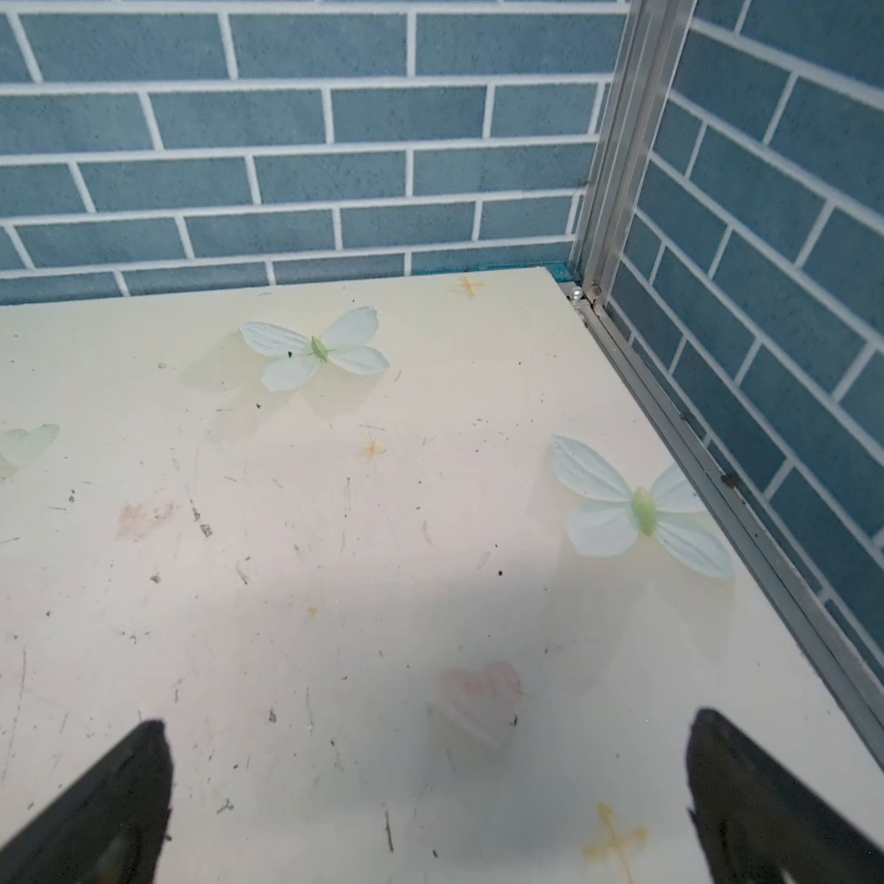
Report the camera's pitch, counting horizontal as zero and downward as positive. 45 degrees
